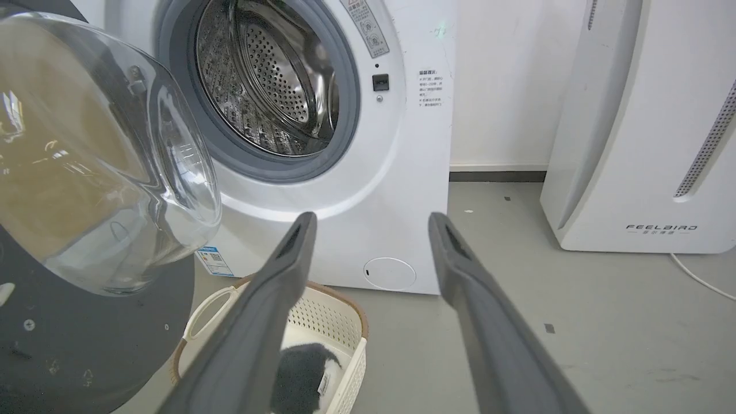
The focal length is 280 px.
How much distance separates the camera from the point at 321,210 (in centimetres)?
54.7

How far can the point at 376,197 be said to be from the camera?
489 millimetres

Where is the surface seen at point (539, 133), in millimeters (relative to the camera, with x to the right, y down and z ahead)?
(524, -215, 849)

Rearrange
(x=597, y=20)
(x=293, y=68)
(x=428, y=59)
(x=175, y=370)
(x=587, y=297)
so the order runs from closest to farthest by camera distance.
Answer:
(x=428, y=59) < (x=175, y=370) < (x=597, y=20) < (x=587, y=297) < (x=293, y=68)

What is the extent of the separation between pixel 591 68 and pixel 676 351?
0.55 metres

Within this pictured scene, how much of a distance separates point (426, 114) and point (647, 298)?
2.074 feet

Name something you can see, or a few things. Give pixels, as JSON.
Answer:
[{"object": "door", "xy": [98, 161]}]

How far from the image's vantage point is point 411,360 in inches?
21.60

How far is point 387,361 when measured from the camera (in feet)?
1.80

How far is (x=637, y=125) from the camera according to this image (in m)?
0.47

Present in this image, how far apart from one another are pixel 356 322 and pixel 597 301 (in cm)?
51.8

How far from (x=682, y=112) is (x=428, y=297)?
0.57 meters

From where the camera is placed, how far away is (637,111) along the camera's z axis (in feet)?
1.51

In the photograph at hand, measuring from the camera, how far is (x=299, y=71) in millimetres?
769

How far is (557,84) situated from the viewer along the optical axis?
762 millimetres

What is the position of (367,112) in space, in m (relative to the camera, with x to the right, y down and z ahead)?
(0.001, -0.136, 0.422)

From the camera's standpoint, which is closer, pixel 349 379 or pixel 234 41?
pixel 349 379
